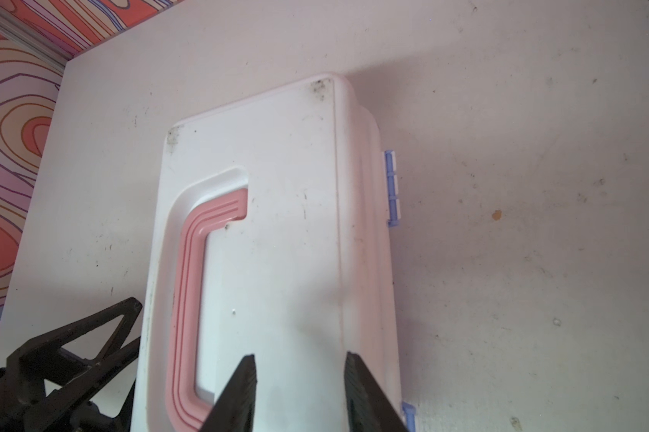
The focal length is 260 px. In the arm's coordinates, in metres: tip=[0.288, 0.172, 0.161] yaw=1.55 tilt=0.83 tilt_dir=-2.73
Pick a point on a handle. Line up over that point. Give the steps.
Handle: at (189, 410)
Spot straight below the gripper: (309, 360)
Gap right in the image ≈ -0.077 m
Gap up in the image ≈ -0.032 m
Image right, in the arm's axes = (cos(yaw), sin(yaw)) = (cos(1.55), sin(1.55)) = (0.021, 1.000)
Image up, in the arm's axes = (-sin(yaw), cos(yaw)) = (-1.000, 0.021)
Move = gap right × image right + gap up × image up = -0.077 × (0.021, 1.000) + (-0.032) × (-1.000, 0.021) = (0.030, -0.078) m
New position = tip + move = (0.288, 0.172) + (0.030, -0.078) = (0.318, 0.094) m
Distance to move = √(0.030² + (-0.078)²) = 0.084 m
Lined up before the move (within 0.02 m)? 0.084 ≥ 0.02, so no
